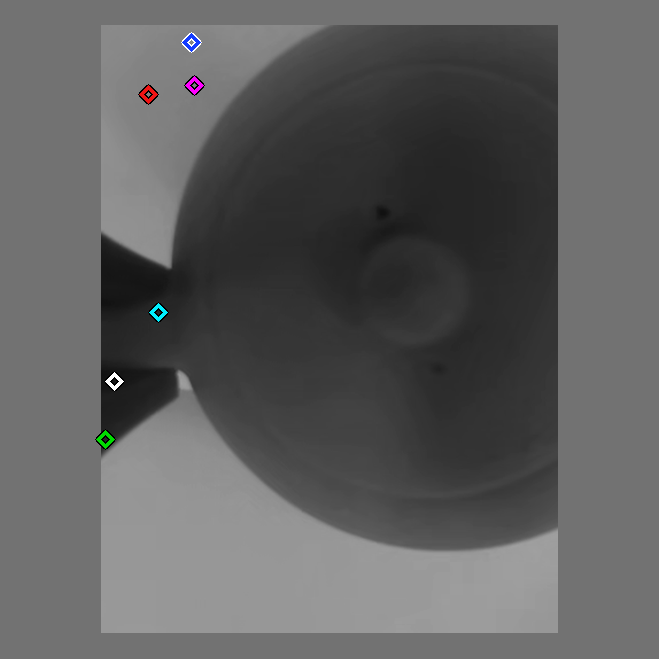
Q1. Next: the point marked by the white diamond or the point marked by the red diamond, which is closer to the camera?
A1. the point marked by the white diamond

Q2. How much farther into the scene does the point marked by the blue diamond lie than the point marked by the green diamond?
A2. 0.066 m

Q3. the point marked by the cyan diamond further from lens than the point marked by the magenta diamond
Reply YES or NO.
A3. NO

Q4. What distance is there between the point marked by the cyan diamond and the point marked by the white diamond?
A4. 0.016 m

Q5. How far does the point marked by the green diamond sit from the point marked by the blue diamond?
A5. 0.104 m

